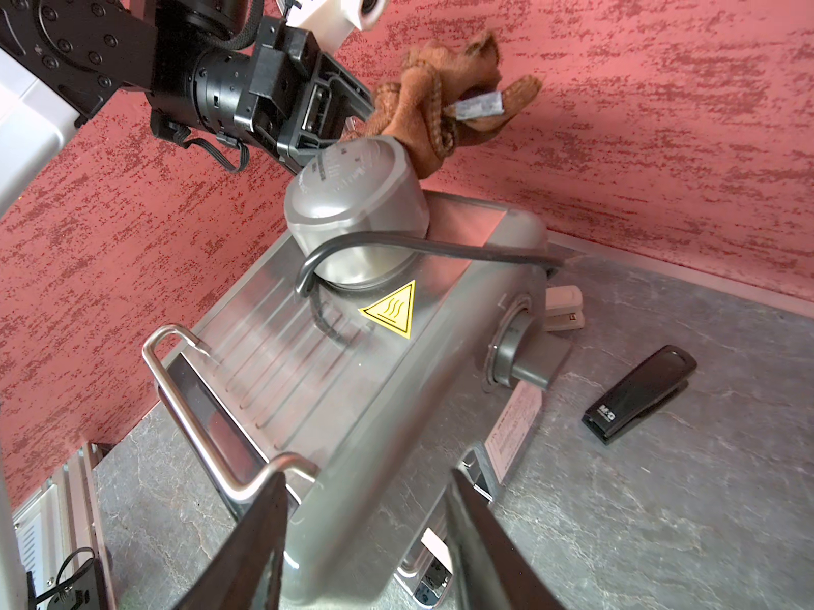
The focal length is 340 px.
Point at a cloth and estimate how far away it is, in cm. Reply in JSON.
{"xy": [443, 77], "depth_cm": 19.7}
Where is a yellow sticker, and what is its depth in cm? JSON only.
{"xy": [388, 312], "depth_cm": 17.4}
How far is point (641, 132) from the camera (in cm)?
35.3
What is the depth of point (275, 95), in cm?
20.8
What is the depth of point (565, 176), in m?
0.45
